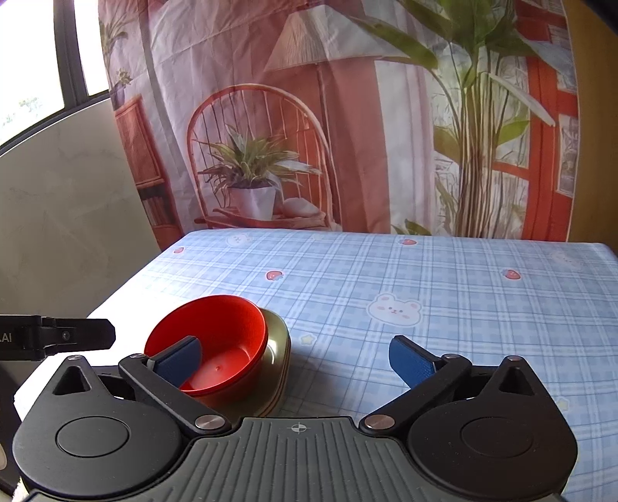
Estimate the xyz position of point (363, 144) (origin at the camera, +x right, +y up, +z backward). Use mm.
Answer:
(134, 248, -529)

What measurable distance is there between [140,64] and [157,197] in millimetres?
470

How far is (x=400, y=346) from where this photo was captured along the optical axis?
0.119m

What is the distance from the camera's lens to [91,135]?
83.6cm

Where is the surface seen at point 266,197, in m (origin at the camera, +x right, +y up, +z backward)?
(-0.073, 0.176, -0.698)

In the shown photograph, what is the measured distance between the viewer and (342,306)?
367mm

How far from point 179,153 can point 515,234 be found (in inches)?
34.61

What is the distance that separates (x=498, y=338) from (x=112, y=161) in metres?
1.290

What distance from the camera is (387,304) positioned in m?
0.354

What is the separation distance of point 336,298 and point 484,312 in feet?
0.647

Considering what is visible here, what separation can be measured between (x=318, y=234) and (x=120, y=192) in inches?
36.18

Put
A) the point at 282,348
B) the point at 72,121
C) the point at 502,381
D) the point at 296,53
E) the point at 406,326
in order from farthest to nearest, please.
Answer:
the point at 72,121, the point at 296,53, the point at 406,326, the point at 282,348, the point at 502,381

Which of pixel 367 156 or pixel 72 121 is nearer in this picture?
pixel 367 156

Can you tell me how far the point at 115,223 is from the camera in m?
1.020

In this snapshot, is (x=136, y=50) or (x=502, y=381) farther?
(x=136, y=50)

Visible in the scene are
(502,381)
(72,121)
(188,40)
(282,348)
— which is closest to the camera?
(502,381)

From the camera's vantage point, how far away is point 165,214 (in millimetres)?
937

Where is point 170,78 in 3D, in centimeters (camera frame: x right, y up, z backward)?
(-34.2, 51.7, -60.5)

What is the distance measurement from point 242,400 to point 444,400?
199 mm

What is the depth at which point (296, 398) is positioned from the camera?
10.48 inches

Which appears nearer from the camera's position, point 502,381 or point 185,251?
point 502,381

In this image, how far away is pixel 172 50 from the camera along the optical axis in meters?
0.548

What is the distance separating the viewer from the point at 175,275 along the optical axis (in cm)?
51.6
